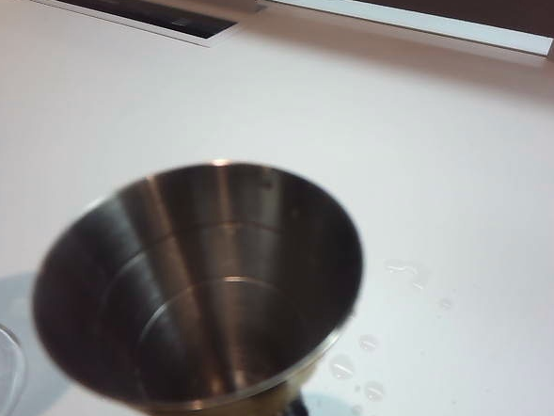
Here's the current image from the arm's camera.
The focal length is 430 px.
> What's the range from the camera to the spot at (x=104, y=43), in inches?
approximately 17.2 in
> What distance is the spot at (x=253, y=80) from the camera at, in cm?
approximately 37.7 cm
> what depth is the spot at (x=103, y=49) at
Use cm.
approximately 42.7 cm
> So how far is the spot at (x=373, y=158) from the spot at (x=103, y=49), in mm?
approximately 299 mm
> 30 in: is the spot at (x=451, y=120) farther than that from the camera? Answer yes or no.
no
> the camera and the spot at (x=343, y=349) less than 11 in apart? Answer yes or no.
yes
